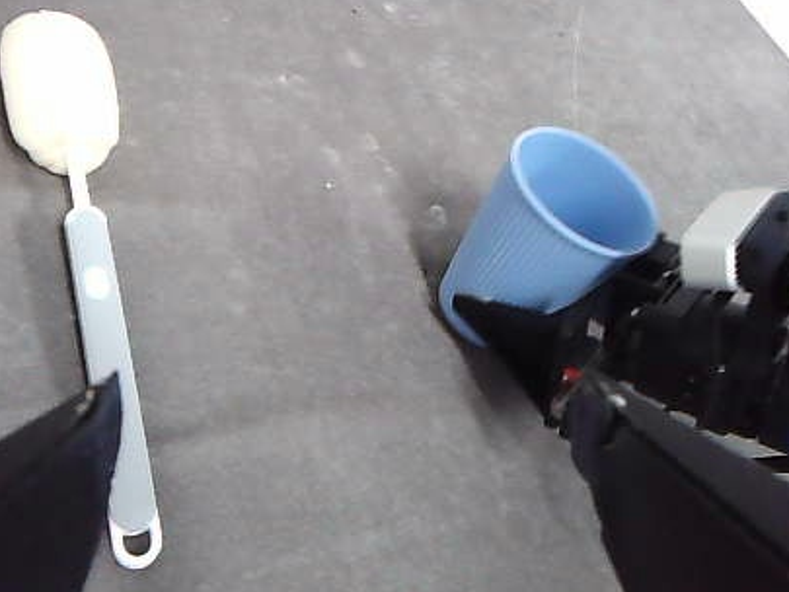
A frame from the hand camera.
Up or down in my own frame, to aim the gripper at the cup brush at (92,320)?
down

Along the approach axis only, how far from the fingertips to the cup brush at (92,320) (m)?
about 0.235 m

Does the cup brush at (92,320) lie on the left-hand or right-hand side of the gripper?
left

